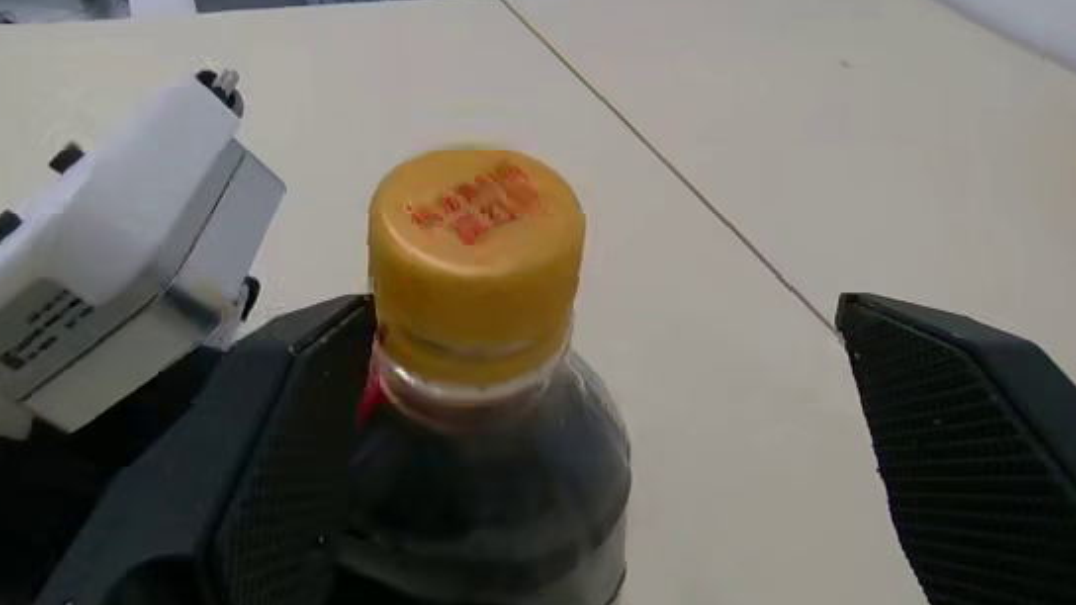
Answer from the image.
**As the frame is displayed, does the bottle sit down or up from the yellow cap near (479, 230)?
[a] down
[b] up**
[a] down

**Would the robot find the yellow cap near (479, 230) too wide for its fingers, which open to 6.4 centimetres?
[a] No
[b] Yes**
[a] No

